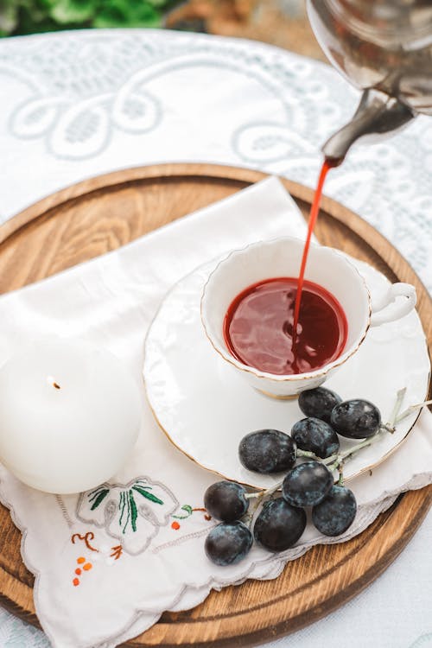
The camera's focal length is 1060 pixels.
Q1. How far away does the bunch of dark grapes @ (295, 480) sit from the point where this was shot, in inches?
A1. 20.2

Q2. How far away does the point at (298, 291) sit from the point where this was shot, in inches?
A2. 22.5

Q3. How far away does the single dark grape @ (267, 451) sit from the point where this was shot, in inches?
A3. 20.8

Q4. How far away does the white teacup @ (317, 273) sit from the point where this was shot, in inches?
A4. 23.0

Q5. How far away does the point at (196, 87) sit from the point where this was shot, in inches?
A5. 29.6

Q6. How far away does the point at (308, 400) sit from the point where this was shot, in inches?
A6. 21.7

